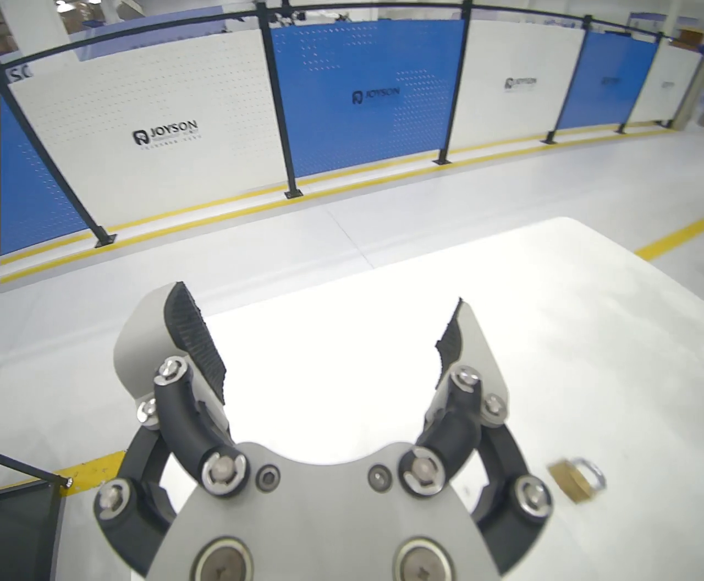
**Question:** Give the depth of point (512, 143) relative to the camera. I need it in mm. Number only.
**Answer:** 2585

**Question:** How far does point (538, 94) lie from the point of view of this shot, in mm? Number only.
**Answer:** 2323

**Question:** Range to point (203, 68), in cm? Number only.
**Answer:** 144.1

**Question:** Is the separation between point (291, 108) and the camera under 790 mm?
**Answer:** no

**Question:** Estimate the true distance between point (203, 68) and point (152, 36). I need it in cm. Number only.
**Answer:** 28.7

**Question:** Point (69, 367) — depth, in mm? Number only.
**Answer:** 1160

